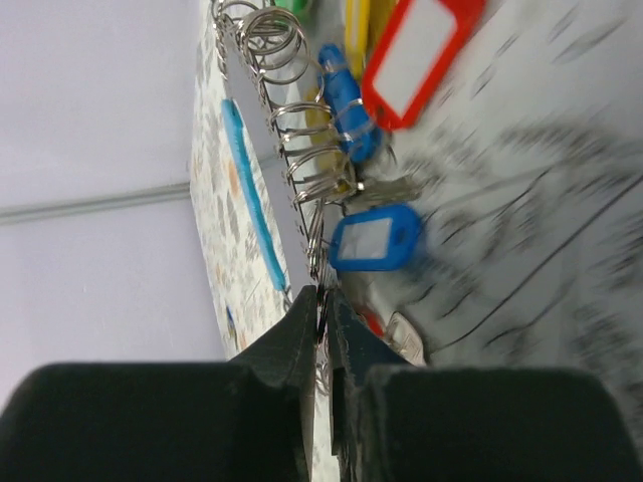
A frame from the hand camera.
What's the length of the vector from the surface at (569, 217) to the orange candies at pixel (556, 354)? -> No orange candies in view, so I can't say.
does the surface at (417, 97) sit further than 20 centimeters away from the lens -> nope
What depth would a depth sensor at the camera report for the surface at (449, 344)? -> 12.0 centimeters, roughly.
